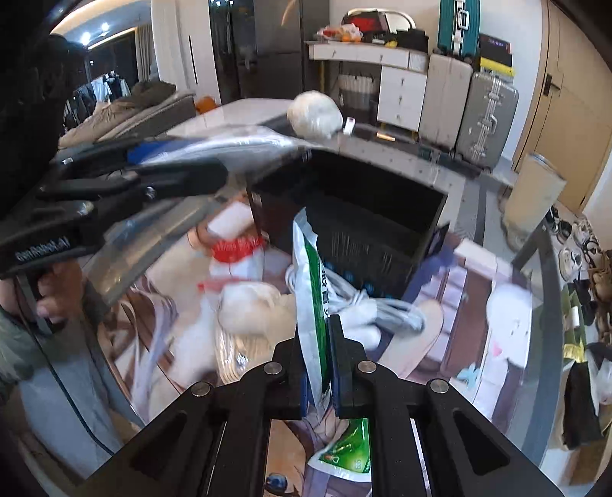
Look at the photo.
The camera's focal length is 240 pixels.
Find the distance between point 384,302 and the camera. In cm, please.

18.7 centimeters

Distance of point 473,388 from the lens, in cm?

16.1 centimeters

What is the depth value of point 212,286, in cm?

21.3 centimeters

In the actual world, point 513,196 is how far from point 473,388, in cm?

32.3 centimeters

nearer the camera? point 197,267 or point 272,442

point 272,442

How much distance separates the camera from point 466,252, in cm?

26.1 centimeters

